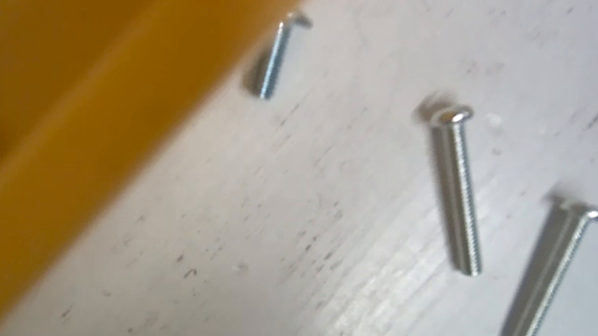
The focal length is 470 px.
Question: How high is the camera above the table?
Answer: 94 millimetres

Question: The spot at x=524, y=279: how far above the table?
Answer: 0 millimetres

